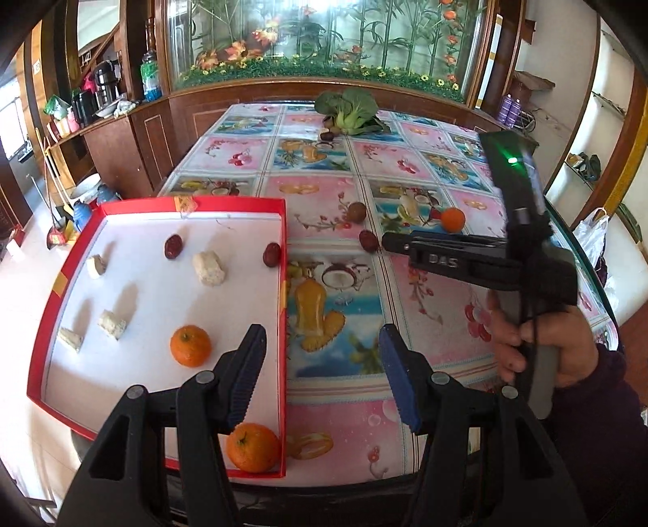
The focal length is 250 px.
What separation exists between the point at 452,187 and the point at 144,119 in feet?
4.808

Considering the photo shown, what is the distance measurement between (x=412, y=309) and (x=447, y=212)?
0.147 m

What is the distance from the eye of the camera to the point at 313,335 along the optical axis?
0.201 metres

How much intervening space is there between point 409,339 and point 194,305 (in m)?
0.191

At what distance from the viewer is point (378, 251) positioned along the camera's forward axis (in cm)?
26.6

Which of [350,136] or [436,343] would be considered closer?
[436,343]

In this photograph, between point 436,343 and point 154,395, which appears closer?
point 154,395

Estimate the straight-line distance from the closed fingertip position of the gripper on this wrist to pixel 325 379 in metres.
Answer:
0.070

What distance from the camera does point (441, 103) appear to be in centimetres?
109.2

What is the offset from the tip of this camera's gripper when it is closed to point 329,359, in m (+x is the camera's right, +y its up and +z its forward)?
(0.007, -0.039, 0.058)

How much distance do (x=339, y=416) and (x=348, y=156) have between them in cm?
38.6

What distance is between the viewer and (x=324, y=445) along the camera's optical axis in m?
0.144

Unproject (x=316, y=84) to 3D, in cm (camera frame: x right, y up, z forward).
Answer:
(-2.3, 92.3, 101.9)

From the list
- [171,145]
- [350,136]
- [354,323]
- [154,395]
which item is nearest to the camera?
[154,395]

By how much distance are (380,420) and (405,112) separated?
147.0 cm

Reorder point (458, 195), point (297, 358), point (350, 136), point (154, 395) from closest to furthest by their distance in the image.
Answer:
point (154, 395) → point (297, 358) → point (458, 195) → point (350, 136)

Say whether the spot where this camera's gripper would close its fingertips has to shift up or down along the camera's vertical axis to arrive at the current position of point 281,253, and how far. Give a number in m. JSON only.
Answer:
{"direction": "up", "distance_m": 0.048}

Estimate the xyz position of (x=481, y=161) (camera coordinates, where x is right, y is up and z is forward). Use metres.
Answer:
(0.401, 0.266, 0.490)

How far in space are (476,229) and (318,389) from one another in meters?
0.306

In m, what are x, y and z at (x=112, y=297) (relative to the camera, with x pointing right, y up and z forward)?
(-0.209, -0.031, 0.183)

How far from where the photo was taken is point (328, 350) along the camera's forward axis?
0.635 ft

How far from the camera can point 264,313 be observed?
0.205 m

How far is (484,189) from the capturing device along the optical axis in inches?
15.47

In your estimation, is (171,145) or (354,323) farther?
(171,145)

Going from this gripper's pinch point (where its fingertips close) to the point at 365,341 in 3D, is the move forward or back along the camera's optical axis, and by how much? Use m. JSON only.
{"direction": "forward", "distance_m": 0.070}

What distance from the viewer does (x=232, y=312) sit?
0.657 feet

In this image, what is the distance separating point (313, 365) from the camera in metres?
0.184
